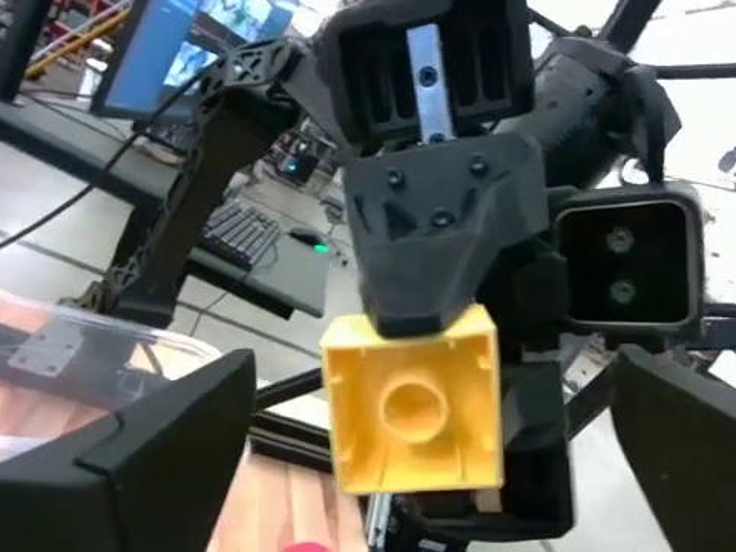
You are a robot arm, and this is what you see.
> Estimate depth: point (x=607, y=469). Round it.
142 inches
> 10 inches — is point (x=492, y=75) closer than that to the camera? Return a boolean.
True
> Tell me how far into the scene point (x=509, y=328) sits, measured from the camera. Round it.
7 inches
